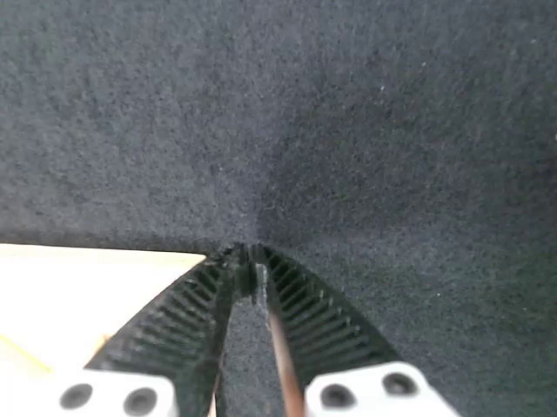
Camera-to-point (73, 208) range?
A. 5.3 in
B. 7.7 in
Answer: A
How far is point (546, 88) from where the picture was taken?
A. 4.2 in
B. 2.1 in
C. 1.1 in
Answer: A
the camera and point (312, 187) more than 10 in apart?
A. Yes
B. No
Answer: B
